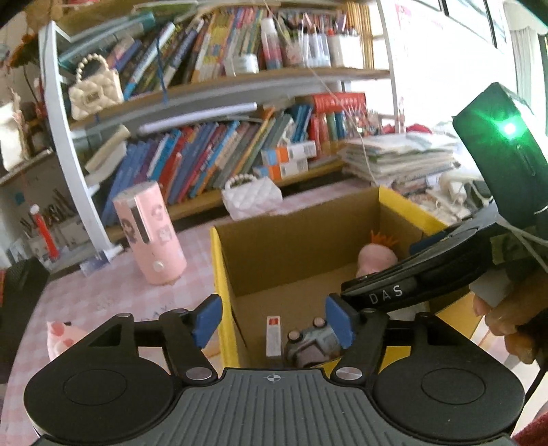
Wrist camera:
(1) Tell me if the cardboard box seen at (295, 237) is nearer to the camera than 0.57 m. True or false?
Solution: True.
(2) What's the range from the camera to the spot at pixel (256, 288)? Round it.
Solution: 0.35 m.
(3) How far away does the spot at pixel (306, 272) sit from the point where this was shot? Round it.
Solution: 0.36 m.
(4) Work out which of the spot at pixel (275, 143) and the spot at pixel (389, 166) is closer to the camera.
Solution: The spot at pixel (389, 166).
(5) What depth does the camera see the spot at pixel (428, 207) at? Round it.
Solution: 0.49 m.
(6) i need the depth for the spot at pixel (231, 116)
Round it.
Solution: 0.61 m.
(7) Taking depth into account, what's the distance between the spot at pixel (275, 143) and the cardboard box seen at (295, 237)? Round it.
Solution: 0.44 m.
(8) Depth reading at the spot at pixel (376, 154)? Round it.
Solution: 0.53 m.
